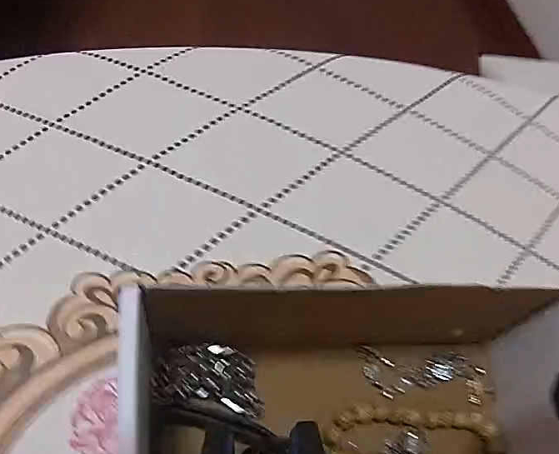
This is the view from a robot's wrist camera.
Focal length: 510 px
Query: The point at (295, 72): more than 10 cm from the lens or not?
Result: yes
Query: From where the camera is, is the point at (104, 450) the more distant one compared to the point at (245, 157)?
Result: no
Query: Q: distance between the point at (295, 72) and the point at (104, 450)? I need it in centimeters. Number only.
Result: 23.9
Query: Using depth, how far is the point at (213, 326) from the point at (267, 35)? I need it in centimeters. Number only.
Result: 88.4
